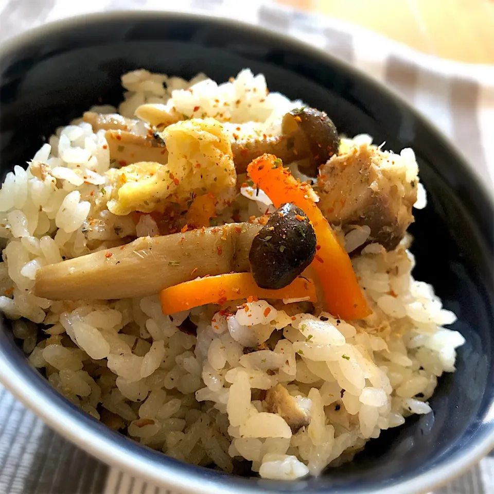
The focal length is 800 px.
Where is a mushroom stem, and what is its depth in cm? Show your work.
Pixel: (148, 264)
Edge pixels: (34, 289), (251, 241)
Size in pixels = sqrt((251 - 34)**2 + (289 - 241)**2) = 222 px
Real size ~ 4.4 cm
Depth = focal length * real size / size in pixels = 800 * 4.4 / 222 = 15.9 cm
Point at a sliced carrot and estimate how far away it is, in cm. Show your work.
Pixel: (327, 239)
Edge pixels: (264, 154), (363, 316)
Size in pixels = sqrt((363 - 264)**2 + (316 - 154)**2) = 190 px
Real size ~ 4.0 cm
Depth = focal length * real size / size in pixels = 800 * 4.0 / 190 = 16.8 cm
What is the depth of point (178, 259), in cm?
16.0
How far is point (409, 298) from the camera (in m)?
0.184
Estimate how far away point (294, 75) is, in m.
0.223
